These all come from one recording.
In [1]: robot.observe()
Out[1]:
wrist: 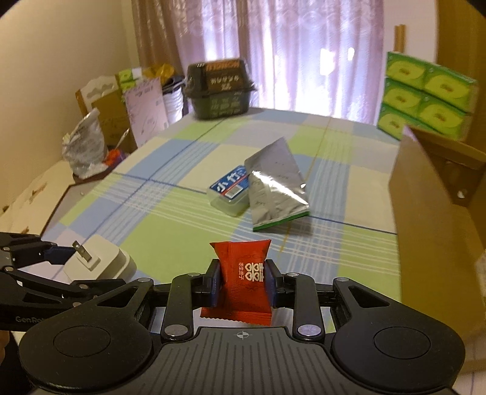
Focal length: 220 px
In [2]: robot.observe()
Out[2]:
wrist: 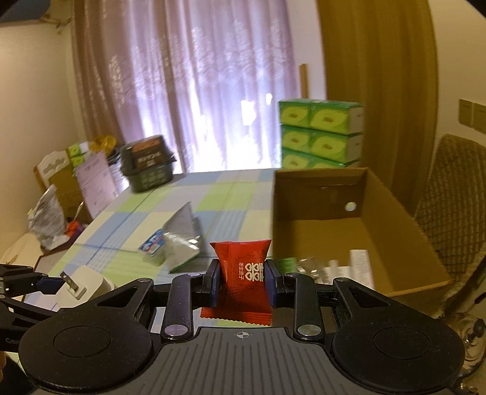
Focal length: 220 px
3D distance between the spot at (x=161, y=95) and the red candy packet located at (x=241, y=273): 1667 mm.
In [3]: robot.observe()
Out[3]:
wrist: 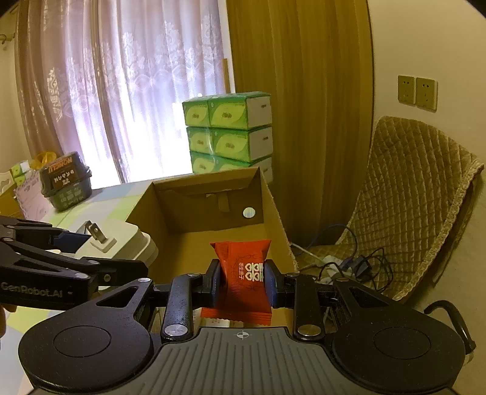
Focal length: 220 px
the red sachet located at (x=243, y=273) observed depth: 134 mm.
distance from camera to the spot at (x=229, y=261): 140 mm.
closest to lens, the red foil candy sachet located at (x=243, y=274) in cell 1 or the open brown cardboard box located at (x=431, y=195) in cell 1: The red foil candy sachet.
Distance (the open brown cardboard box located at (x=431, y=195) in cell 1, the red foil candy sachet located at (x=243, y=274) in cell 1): 213 mm.
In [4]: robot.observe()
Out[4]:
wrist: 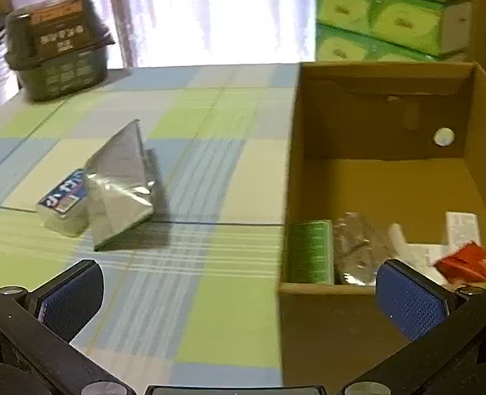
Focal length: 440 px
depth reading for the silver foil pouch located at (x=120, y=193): 461 mm.
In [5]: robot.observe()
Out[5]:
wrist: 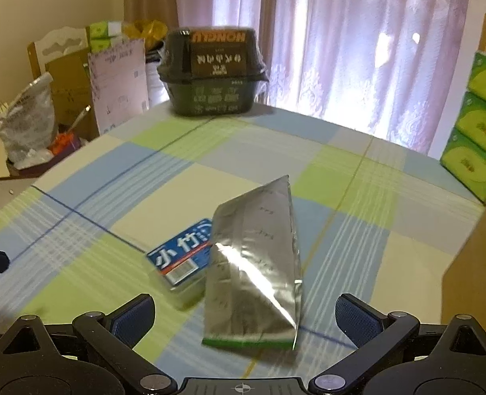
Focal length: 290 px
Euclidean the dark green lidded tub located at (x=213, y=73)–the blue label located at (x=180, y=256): 370 mm.
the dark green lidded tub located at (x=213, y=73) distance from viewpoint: 506 mm.
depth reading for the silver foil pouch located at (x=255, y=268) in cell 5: 232 mm.
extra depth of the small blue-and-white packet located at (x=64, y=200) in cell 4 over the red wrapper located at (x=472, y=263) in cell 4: 201 mm.
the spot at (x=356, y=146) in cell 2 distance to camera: 576 mm.
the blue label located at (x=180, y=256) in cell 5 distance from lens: 261 mm.
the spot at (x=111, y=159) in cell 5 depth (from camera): 442 mm.
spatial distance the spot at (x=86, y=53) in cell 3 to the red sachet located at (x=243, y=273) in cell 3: 1816 mm.
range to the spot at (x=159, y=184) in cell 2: 796 mm.
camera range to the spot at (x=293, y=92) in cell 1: 1385 mm.
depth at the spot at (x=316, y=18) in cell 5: 1184 mm.
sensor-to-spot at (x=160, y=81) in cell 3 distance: 1295 mm.
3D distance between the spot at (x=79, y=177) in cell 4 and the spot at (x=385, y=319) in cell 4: 403 mm.
